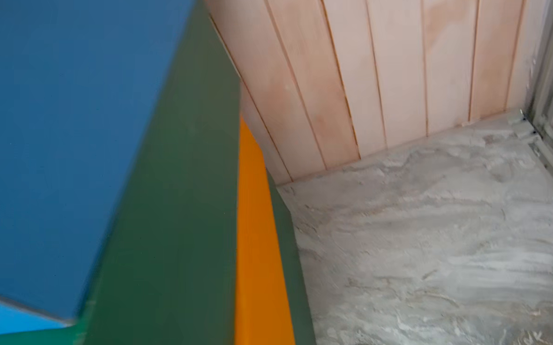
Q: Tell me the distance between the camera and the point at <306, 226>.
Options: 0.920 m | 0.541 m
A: 0.541 m
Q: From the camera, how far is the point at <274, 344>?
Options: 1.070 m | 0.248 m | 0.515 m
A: 0.248 m
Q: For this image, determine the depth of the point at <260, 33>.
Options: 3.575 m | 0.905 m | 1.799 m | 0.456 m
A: 0.456 m
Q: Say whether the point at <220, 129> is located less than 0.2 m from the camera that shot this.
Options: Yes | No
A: No
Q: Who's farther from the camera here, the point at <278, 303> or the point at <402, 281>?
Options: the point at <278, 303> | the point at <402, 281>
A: the point at <402, 281>
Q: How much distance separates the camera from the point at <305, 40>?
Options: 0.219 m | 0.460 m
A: 0.460 m
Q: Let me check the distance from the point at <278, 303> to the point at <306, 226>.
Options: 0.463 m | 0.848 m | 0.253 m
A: 0.253 m
